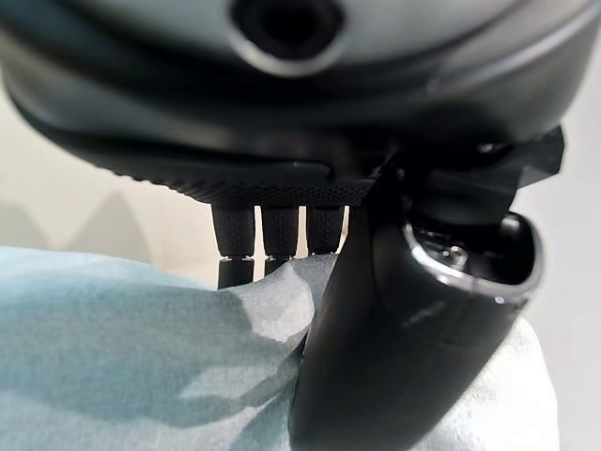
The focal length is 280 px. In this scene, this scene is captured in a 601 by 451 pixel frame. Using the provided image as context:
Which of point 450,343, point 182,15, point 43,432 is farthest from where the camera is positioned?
point 43,432

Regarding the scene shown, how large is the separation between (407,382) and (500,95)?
0.232ft

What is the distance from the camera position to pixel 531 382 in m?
0.139

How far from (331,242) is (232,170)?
0.067 m

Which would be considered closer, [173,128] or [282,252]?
[173,128]

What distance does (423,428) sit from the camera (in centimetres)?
9.4

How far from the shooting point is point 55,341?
4.10 inches

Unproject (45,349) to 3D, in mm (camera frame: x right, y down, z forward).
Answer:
(-97, 41, 102)

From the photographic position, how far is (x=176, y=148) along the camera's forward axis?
0.063 metres

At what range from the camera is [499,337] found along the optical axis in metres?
0.069

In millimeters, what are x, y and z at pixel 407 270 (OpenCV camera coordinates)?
(22, 8, 66)

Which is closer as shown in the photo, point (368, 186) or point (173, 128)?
point (173, 128)

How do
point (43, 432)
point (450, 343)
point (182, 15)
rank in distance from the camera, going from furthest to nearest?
point (43, 432) → point (450, 343) → point (182, 15)

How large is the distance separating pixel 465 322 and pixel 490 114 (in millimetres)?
44

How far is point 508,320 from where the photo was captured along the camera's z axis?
67mm

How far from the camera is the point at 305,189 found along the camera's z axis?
9.0 cm

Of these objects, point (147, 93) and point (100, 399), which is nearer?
point (147, 93)

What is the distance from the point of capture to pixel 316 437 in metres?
0.099

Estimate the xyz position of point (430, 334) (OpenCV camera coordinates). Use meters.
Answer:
(0.027, 0.022, 0.065)

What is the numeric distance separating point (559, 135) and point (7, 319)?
186 millimetres

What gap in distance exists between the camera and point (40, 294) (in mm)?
111

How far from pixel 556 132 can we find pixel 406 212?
3.9 cm

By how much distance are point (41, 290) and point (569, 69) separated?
0.573 ft
